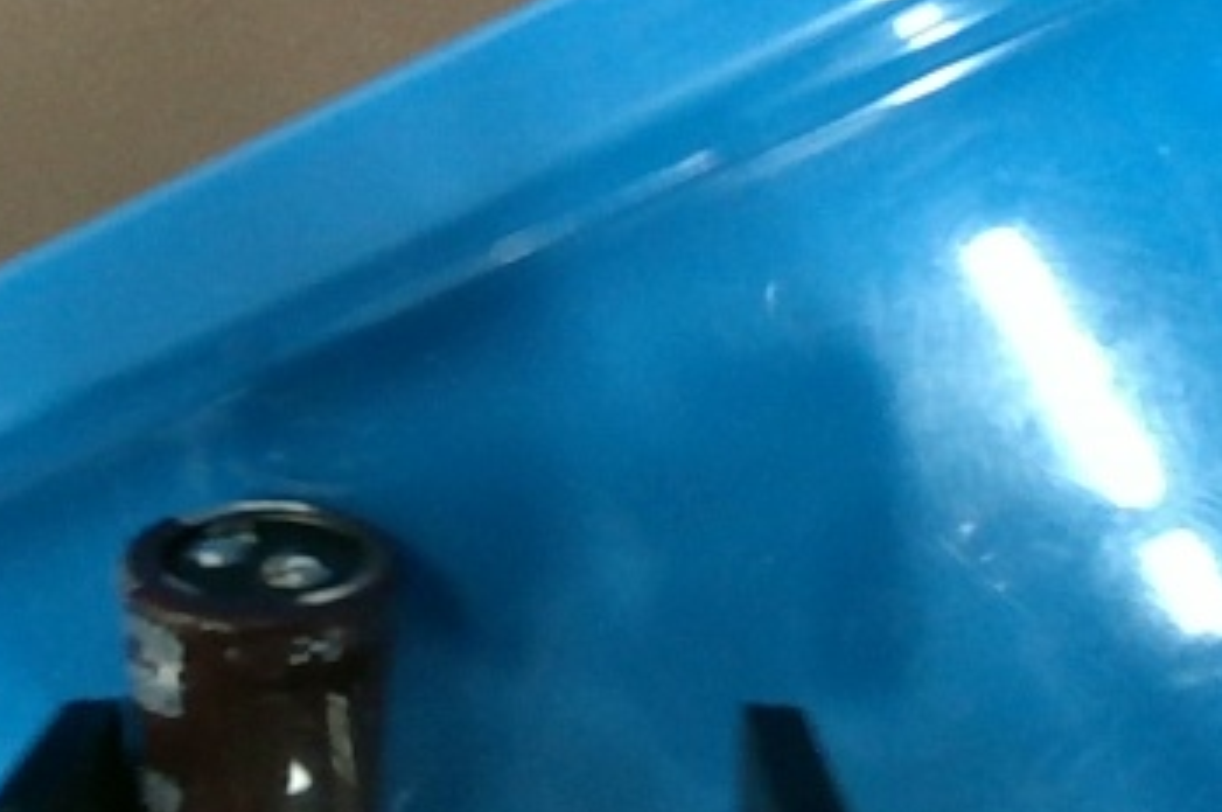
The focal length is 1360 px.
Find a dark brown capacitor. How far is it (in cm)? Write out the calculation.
Location: (253, 806)
Endpoints: (141, 808), (379, 808)
Size in pixels = 379 - 141 = 238 px
True size: about 2.4 cm
Distance = focal length * true size / size in pixels = 1360 * 2.4 / 238 = 13.7 cm
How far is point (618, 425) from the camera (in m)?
0.15
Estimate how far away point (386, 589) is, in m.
0.14
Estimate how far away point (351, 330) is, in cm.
15.2
